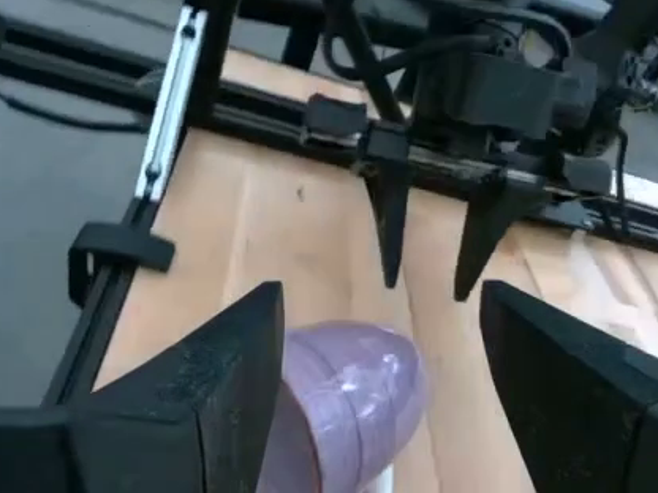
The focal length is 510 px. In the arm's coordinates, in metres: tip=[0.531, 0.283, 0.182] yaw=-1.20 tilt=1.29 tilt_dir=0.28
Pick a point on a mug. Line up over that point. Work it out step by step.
Mug: pixel (347, 387)
Spot straight below the gripper: below the picture
Error right in the picture ≈ 0.028 m
Error up in the picture ≈ 0.055 m
Picture right, in the arm's axes = (cos(yaw), sin(yaw)) = (cos(-1.20), sin(-1.20)) = (0.362, -0.932)
Picture up, in the arm's axes = (-sin(yaw), cos(yaw)) = (0.932, 0.362)
Move = error right * picture right + error up * picture up = 0.028 * (0.362, -0.932) + 0.055 * (0.932, 0.362) = (0.061, -0.006) m
Target = tip + move = (0.531, 0.283) + (0.061, -0.006) = (0.592, 0.277) m
Length of the move = sqrt(0.061^2 + (-0.006)^2) = 0.061 m
Lined up already (within 0.02 m)? 0.061 >= 0.02, so no
